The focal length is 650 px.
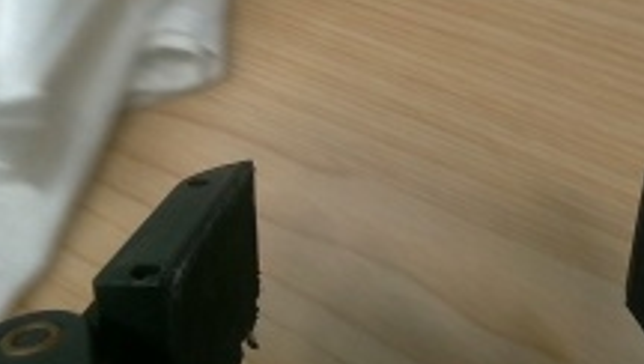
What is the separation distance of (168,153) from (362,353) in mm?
68

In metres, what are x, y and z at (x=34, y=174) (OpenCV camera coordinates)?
(-0.070, -0.002, 0.165)

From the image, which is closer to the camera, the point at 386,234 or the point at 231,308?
the point at 231,308

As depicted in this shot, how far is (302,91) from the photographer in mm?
162

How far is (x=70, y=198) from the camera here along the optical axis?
16.3cm

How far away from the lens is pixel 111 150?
0.168 m

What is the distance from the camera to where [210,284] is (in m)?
0.080

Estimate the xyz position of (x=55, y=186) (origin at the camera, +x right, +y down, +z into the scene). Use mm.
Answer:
(-64, 1, 164)

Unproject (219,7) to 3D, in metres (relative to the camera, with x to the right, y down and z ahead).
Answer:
(-0.028, -0.048, 0.181)

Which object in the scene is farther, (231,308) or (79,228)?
(79,228)

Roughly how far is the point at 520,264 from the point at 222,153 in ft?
0.239

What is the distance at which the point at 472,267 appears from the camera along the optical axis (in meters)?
0.134

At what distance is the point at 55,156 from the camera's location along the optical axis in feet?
0.547

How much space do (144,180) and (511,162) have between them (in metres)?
0.085

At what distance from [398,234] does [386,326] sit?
2.1 cm

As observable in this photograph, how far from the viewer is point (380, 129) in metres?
0.154

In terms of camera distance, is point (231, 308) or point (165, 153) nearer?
point (231, 308)

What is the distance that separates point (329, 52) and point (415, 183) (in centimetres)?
4.4

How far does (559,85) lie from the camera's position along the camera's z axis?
152 mm

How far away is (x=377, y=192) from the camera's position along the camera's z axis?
0.479 feet

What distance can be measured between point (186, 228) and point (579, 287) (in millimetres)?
85
